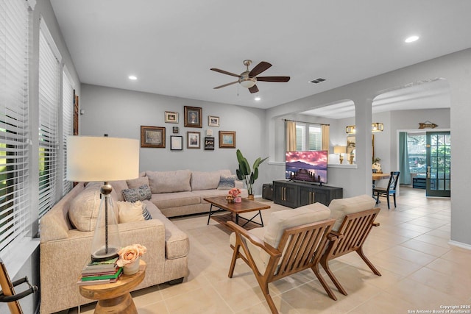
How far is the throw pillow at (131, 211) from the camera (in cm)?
229.5
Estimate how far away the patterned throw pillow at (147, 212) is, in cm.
256.2
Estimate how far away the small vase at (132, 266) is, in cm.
148.9
